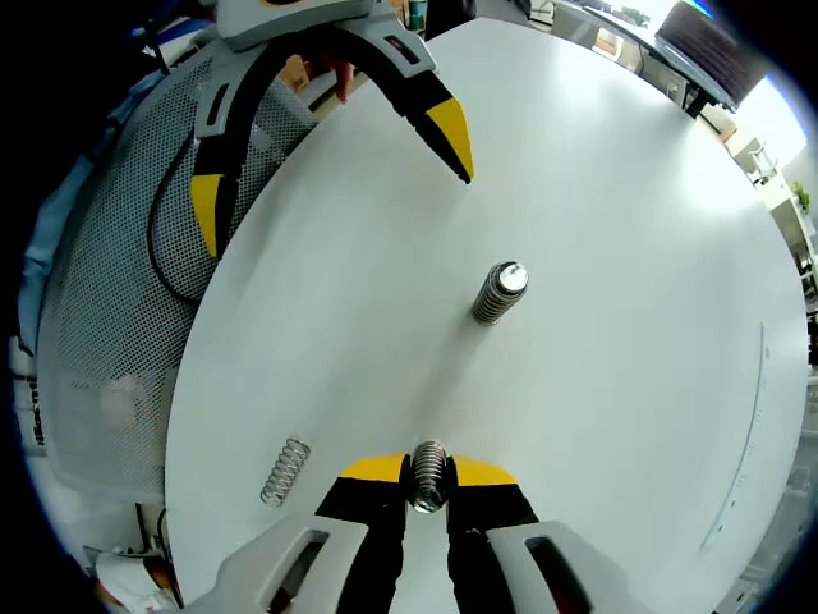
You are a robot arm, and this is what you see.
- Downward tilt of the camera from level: 75 degrees
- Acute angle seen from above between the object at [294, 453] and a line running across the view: 57 degrees
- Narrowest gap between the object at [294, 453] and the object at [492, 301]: 4.9 inches
